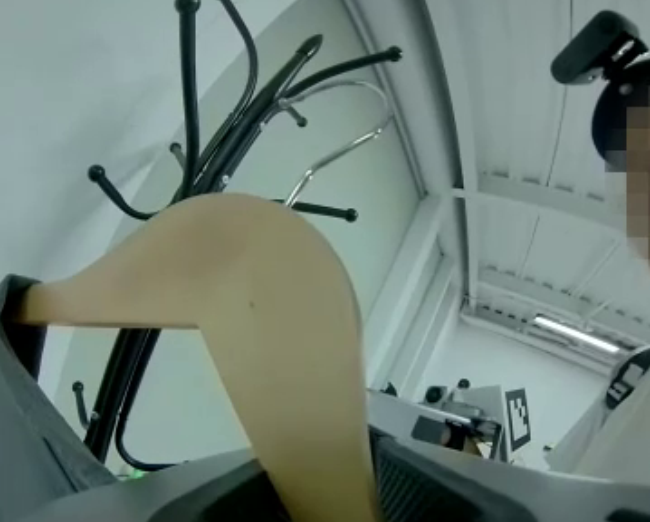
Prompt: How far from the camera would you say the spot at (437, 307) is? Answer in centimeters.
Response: 266.8

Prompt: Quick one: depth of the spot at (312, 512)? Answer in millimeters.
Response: 60

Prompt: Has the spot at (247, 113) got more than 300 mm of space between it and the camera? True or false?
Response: True

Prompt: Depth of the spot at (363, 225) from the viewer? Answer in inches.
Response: 59.8

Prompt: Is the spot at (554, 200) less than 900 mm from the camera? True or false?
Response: False

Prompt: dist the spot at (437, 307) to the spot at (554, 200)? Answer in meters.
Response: 1.484

